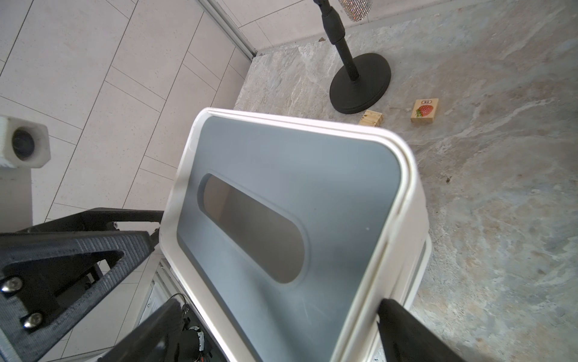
gripper advance needed to reach the box @ <296, 124>	6.5 cm
the box @ <296, 124> offset left or right of the jaws	0.9 cm to the right
the box @ <296, 124> vertical misalignment, end effector frame	6.7 cm up
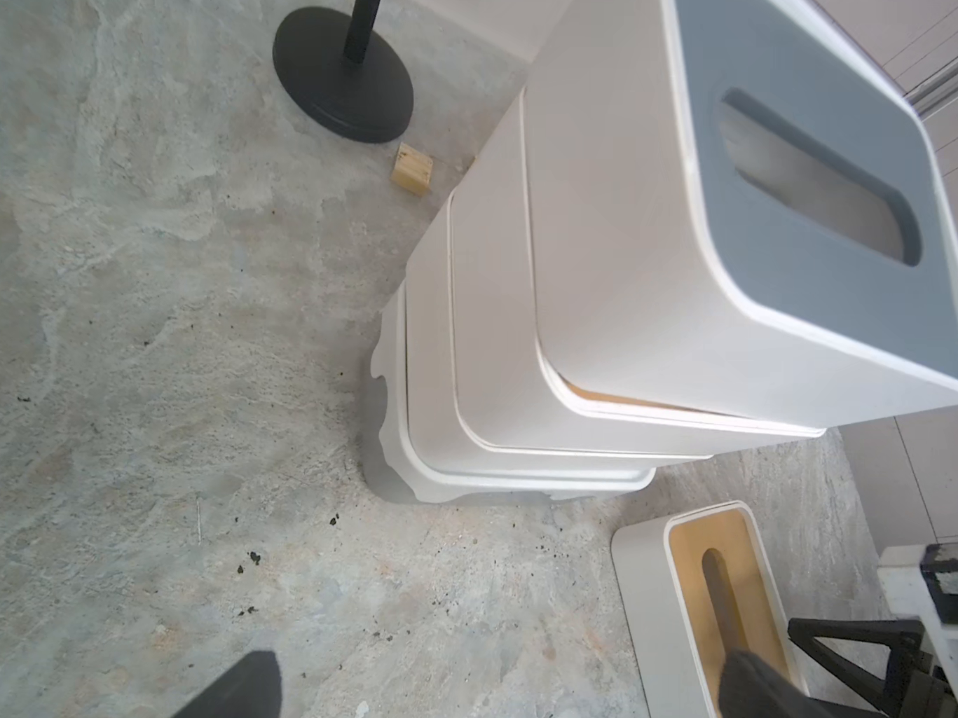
gripper advance needed to reach the small wooden cube @ <412, 167>	36.3 cm
the small wooden cube @ <412, 167> offset left or right of the jaws	7.5 cm to the left
the small wooden cube @ <412, 167> vertical misalignment, end effector frame	7.2 cm up
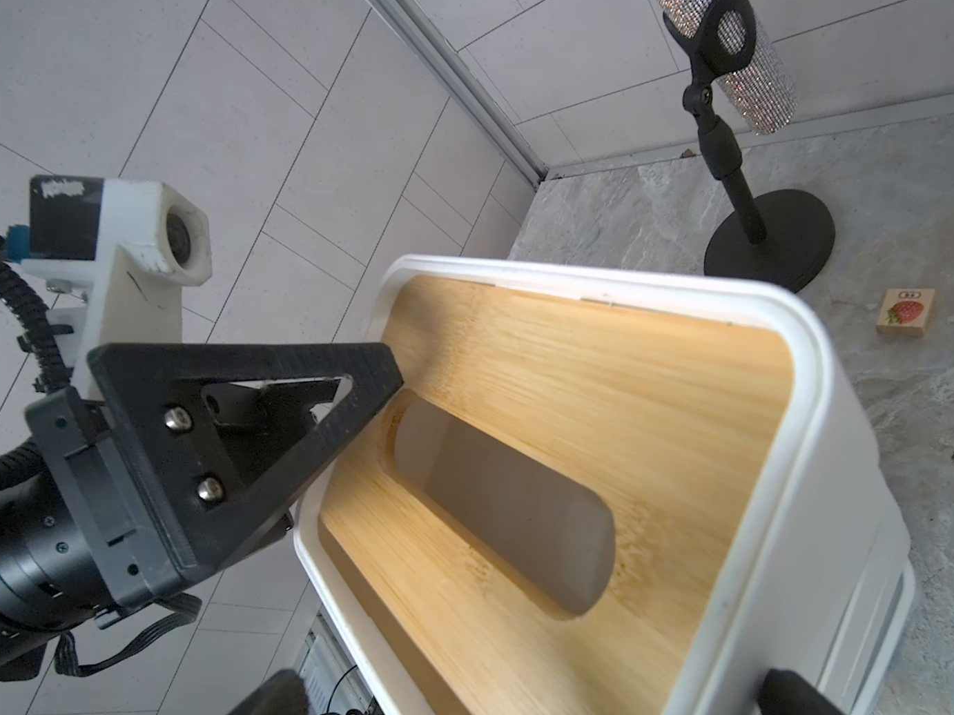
gripper advance needed to reach the bamboo lid @ <572, 360>	6.0 cm
the bamboo lid @ <572, 360> offset left or right of the jaws	1.0 cm to the right
the bamboo lid @ <572, 360> vertical misalignment, end effector frame	4.5 cm up
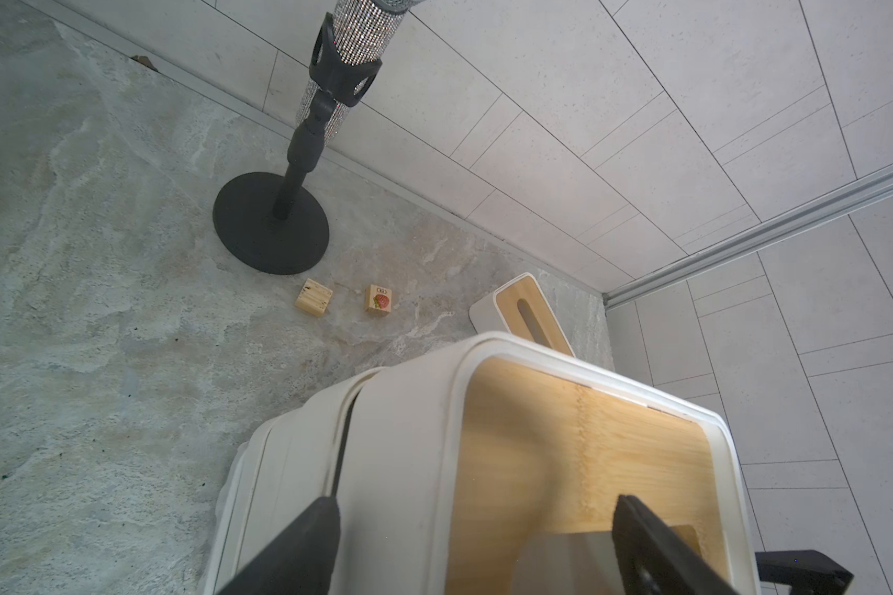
gripper advance needed to reach the microphone @ <367, 10>	21.4 cm
the microphone @ <367, 10> offset left or right of the jaws	7.1 cm to the left
the microphone @ <367, 10> vertical misalignment, end effector frame	14.5 cm up
